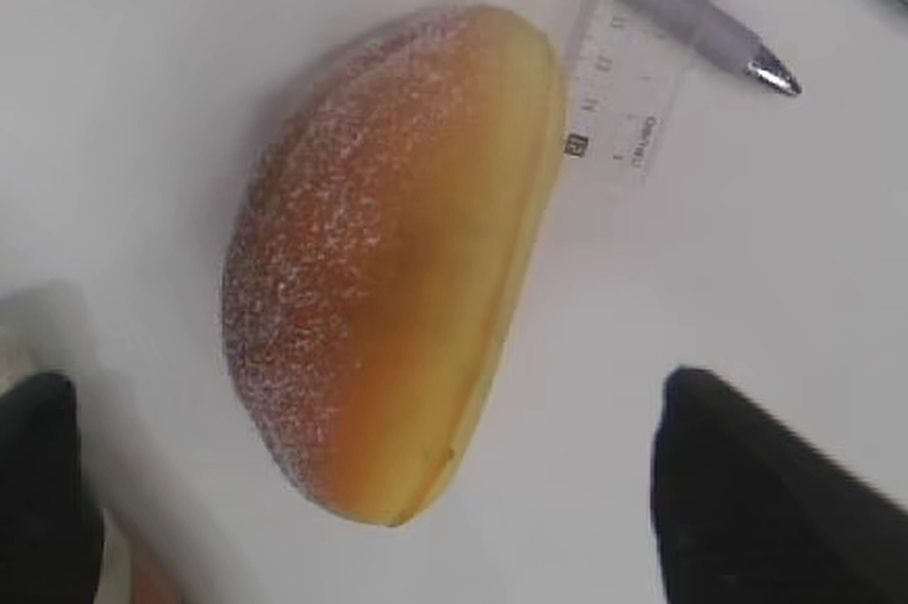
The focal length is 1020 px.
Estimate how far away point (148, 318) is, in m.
0.26
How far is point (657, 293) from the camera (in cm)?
26.1
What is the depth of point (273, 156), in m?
0.21
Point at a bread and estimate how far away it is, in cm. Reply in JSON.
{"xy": [395, 200], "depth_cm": 19.6}
